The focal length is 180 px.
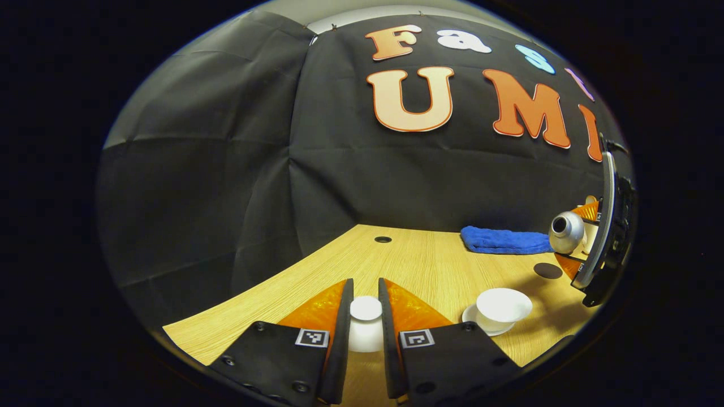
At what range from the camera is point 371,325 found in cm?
8.5

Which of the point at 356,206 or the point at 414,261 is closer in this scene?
the point at 414,261

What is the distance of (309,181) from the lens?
2.258ft

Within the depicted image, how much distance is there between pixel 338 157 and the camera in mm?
659

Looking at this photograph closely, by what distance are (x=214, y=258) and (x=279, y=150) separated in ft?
1.570

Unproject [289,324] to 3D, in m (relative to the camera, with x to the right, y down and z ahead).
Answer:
(-0.039, 0.071, 0.073)

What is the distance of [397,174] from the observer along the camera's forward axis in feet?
2.086

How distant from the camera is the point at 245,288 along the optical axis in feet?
1.446

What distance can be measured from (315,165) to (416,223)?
46.5 cm

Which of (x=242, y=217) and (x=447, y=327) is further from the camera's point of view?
(x=242, y=217)

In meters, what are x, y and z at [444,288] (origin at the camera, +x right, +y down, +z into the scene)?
(0.158, 0.176, 0.290)

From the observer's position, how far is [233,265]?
1.357 ft

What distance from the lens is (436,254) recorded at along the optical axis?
459mm

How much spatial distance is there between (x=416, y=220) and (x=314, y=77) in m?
0.824

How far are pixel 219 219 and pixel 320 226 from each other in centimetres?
41.6

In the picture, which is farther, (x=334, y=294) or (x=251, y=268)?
(x=251, y=268)

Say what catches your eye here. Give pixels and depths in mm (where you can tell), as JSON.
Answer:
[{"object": "wooden table", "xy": [413, 266], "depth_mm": 396}, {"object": "folded blue cloth", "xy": [504, 239], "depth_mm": 426}, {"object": "white teacup lid", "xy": [366, 310], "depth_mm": 97}, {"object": "dark round coaster", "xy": [547, 270]}, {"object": "open white teacup", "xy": [503, 306]}, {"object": "bottle", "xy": [565, 232]}]

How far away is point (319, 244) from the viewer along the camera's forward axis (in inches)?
29.70
